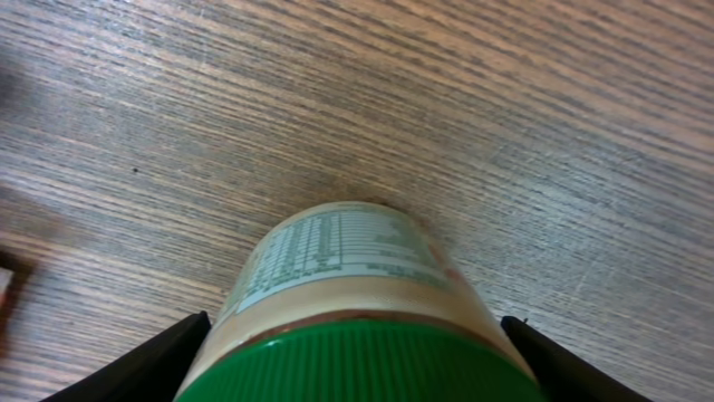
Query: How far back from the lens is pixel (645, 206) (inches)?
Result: 4.5in
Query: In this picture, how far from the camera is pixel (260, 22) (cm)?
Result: 9.5cm
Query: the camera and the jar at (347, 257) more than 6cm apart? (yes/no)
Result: Yes
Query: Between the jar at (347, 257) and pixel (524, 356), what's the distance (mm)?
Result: 44mm
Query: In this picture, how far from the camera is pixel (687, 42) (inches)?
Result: 4.0in
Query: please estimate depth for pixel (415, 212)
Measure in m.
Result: 0.111m
